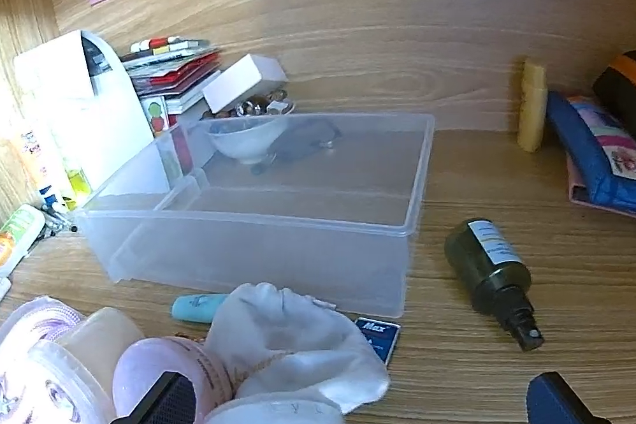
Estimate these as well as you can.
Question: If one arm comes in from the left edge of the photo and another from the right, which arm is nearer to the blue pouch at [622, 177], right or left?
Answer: right

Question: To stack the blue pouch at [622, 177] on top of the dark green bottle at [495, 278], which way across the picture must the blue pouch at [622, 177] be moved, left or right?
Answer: left

